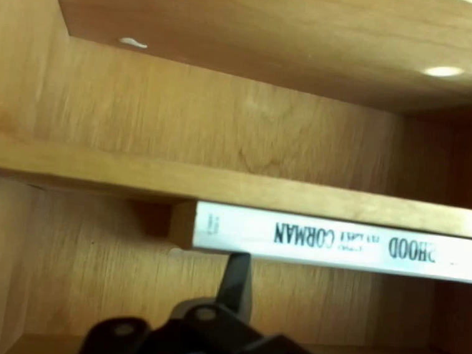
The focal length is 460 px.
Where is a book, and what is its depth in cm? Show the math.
Location: (386, 248)
Edge pixels: (382, 273), (388, 227)
Apparent size = √((388 − 382)² + (273 − 227)²) = 46 px
True size ≈ 1.7 cm
Distance = focal length × true size / apparent size = 460 × 1.7 / 46 = 17.0 cm
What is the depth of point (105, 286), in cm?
25.4
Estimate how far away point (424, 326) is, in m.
0.325
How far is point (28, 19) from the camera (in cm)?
15.9
